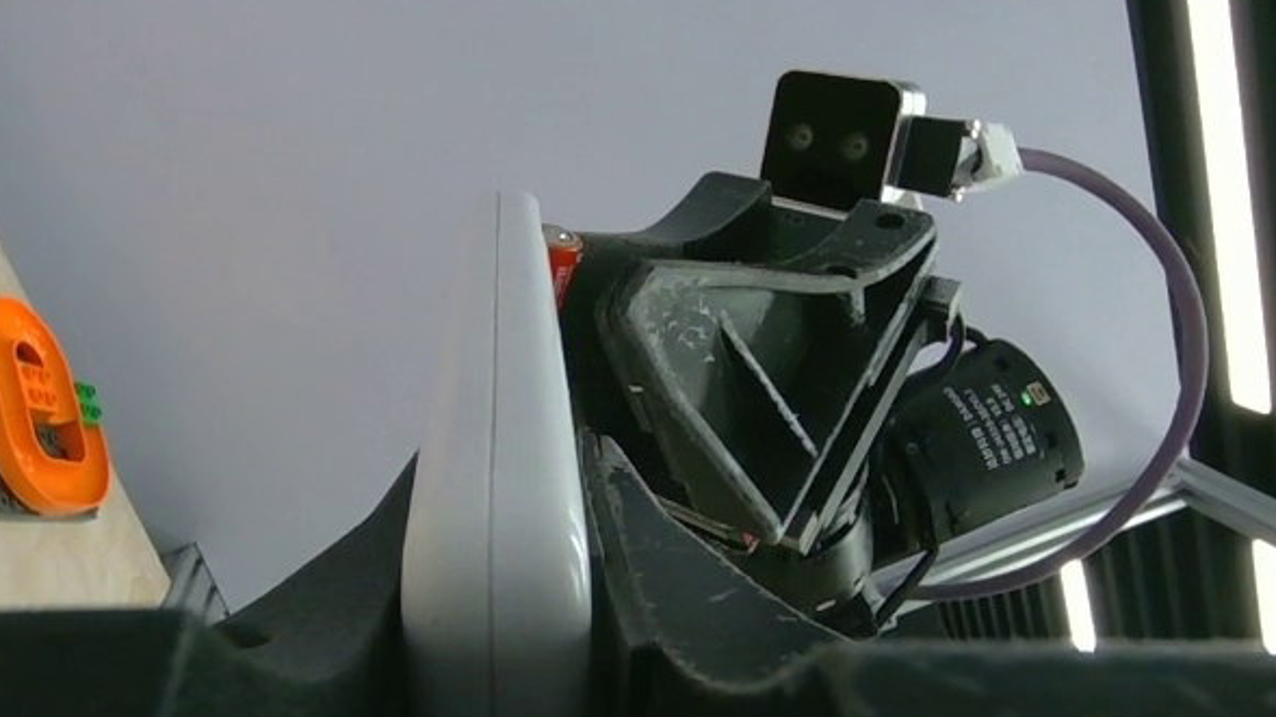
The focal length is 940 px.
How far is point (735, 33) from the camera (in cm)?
78.1
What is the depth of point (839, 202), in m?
0.300
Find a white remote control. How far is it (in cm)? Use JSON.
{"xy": [497, 356], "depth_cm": 12.1}
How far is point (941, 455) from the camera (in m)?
0.303
